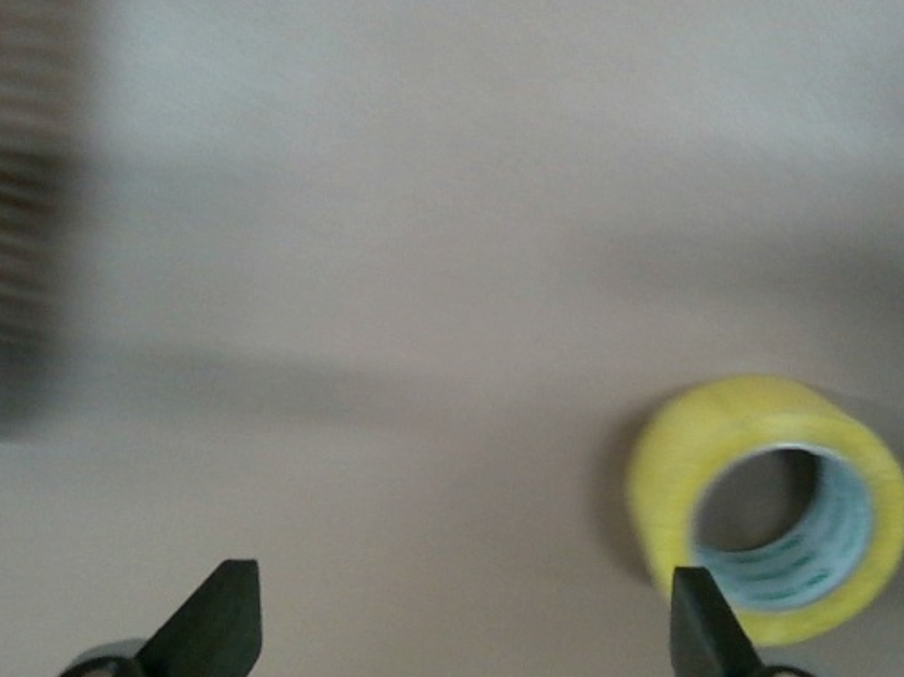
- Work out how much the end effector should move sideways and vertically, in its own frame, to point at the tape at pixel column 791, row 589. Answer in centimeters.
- The gripper should go 13.6 cm to the right and 6.3 cm down.
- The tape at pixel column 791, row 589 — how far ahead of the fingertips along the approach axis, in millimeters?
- I'd say 143 mm.
